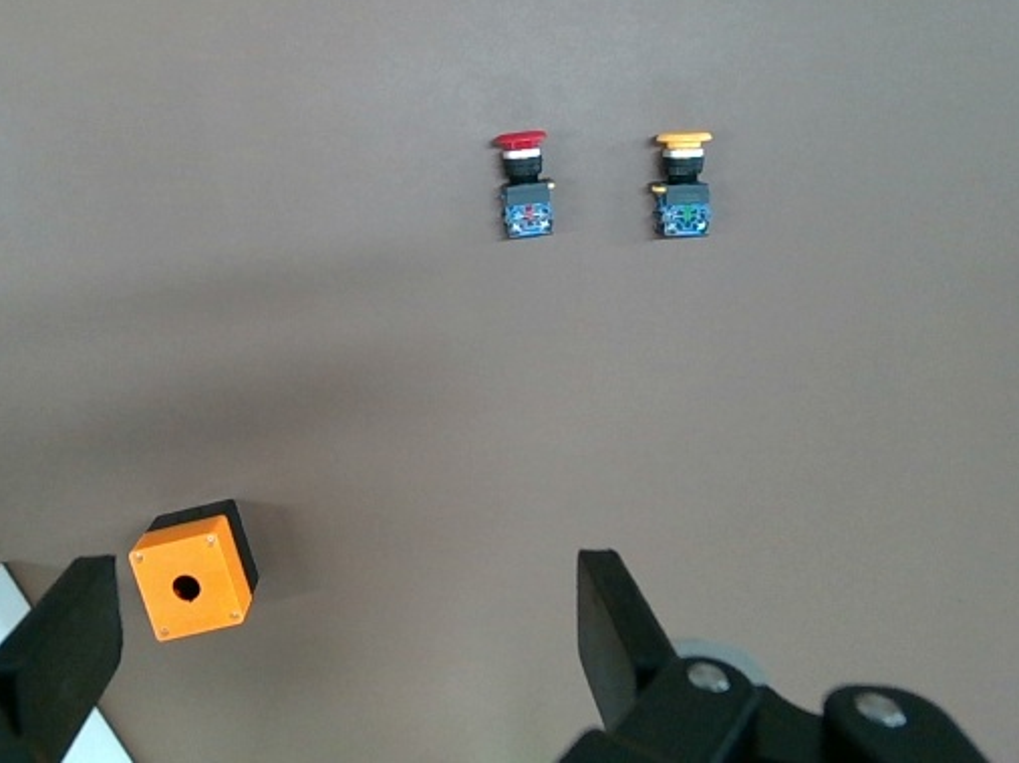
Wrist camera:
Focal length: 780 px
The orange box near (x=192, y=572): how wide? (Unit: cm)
roughly 8.8 centimeters
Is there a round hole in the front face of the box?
Yes, there is a round hole in the front face of the box.
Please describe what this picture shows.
The picture shows a plain grey surface with an orange and black box at the lower left, two push-button switches with red and yellow caps near the top, and the black jaws of a gripper along the bottom, with partly visible pale objects near them.
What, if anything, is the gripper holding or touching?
The gripper does not appear to be holding anything, as its jaws are open.
